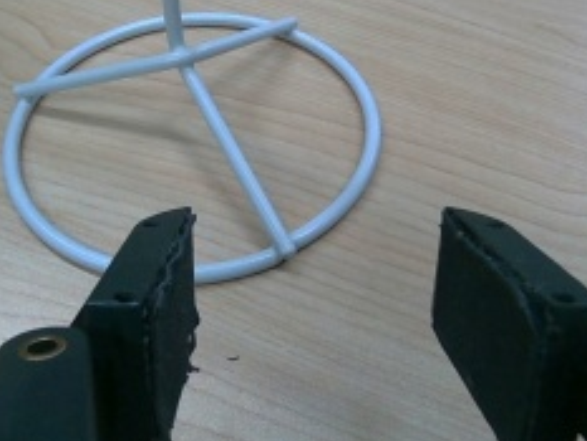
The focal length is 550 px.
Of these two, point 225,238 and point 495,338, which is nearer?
point 495,338

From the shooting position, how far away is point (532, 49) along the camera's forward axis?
24.0 centimetres

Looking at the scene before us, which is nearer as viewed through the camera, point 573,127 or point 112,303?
point 112,303

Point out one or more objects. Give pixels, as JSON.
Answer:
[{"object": "white wire rack", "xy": [222, 132]}]

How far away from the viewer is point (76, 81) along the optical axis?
197 mm

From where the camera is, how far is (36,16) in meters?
0.244

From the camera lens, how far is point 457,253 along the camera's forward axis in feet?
0.313

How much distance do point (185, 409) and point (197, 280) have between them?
37 mm

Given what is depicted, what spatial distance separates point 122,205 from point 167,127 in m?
0.038

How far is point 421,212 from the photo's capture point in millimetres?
184

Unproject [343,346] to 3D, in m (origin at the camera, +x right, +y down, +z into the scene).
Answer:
(0.014, 0.035, 0.154)

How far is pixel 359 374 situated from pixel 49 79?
0.154 metres

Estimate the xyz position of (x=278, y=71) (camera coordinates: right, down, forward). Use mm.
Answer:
(-6, -61, 224)

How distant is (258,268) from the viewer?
165 millimetres

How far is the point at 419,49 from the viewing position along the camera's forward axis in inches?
9.32

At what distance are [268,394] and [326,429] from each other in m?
0.017

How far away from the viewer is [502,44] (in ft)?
0.790

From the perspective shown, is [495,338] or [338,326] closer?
[495,338]
